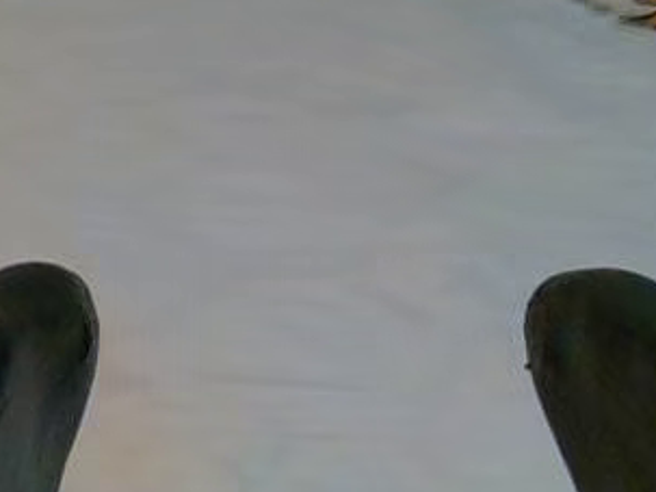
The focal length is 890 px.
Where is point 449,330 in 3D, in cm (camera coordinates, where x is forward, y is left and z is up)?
(44.8, -5.9, -4.2)

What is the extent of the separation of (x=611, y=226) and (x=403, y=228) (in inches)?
5.32

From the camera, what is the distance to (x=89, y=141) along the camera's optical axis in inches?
22.46

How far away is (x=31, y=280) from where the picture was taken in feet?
0.32

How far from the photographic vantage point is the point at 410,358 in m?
0.42

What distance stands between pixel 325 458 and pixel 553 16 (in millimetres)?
729

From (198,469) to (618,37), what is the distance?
74.1cm

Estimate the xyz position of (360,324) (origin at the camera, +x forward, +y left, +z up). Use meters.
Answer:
(0.442, -0.015, -0.038)

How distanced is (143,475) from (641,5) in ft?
2.79

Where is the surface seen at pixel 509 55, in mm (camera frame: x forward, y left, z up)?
(850, -169, 179)

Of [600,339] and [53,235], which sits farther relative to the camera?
[53,235]

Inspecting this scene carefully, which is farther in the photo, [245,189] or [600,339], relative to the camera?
[245,189]

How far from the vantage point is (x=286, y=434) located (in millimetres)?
366

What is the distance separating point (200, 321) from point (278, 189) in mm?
149

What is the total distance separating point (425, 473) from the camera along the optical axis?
0.36m

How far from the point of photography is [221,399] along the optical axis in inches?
14.86

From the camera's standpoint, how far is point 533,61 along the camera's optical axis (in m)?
0.84

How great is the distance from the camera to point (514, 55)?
0.85m

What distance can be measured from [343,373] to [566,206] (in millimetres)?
242

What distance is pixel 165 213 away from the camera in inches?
19.86
